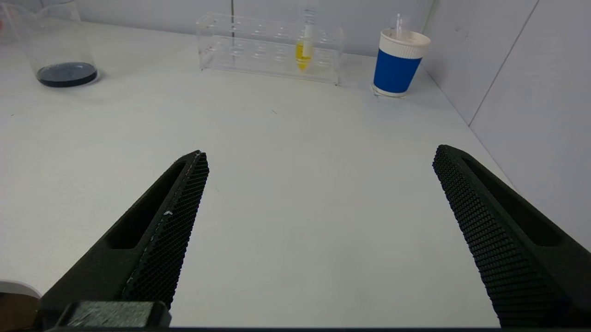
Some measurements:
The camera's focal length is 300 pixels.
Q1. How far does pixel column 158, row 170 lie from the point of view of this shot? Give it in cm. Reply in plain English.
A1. Maybe 30.7 centimetres.

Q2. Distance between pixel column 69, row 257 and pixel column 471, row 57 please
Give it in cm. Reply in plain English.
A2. 55.7 centimetres or so.

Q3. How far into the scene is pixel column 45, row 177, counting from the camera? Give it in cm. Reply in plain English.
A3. 28.2 centimetres or so.

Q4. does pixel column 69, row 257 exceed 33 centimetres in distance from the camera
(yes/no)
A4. No

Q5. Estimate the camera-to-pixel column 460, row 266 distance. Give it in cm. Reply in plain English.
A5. That's 25.5 centimetres.

